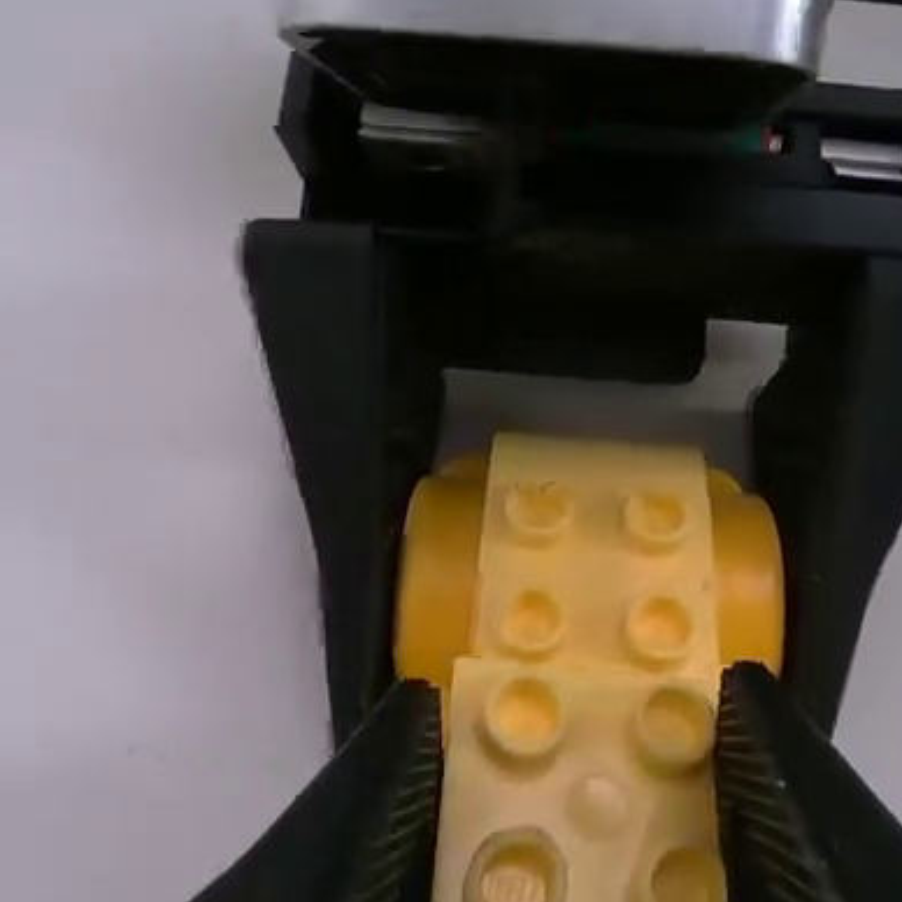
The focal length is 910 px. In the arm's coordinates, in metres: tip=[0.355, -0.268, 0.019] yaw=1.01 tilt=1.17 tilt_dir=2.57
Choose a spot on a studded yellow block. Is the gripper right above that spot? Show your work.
Studded yellow block: at (596, 796)
Going straight down, the gripper lands at: (580, 753)
Error right in the picture ~ 0.002 m
Error up in the picture ~ -0.005 m
Picture right, in the arm's axes = (cos(yaw), sin(yaw)) = (cos(1.01), sin(1.01)) = (0.532, 0.847)
Picture up, in the arm's axes = (-sin(yaw), cos(yaw)) = (-0.847, 0.532)
Move = error right * picture right + error up * picture up = 0.002 * (0.532, 0.847) + (-0.005) * (-0.847, 0.532) = (0.005, -0.001) m
Target = tip + move = (0.355, -0.268) + (0.005, -0.001) = (0.360, -0.269) m
Distance to move = sqrt(0.005**2 + (-0.001)**2) = 0.005 m
Lined up (within 0.02 m)? 0.005 < 0.02, so yes
